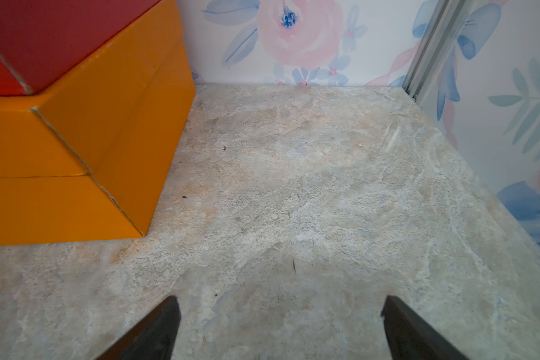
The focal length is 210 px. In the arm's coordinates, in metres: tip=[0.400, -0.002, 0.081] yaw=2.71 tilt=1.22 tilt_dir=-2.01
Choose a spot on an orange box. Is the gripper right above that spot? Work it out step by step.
Orange box: at (90, 137)
Spot straight below the gripper: (283, 339)
Offset right in the image ~ -0.122 m
Offset up in the image ~ 0.079 m
Image right, in the arm's axes = (cos(yaw), sin(yaw)) = (cos(2.71), sin(2.71)) = (-0.908, 0.418)
Image up, in the arm's axes = (-sin(yaw), cos(yaw)) = (-0.418, -0.908)
Move = offset right * image right + offset up * image up = -0.122 * (-0.908, 0.418) + 0.079 * (-0.418, -0.908) = (0.078, -0.123) m
New position = tip + move = (0.400, -0.002) + (0.078, -0.123) = (0.478, -0.125) m
Length of the move = sqrt(0.078**2 + (-0.123)**2) = 0.146 m
Lined up (within 0.02 m)? 0.146 >= 0.02, so no
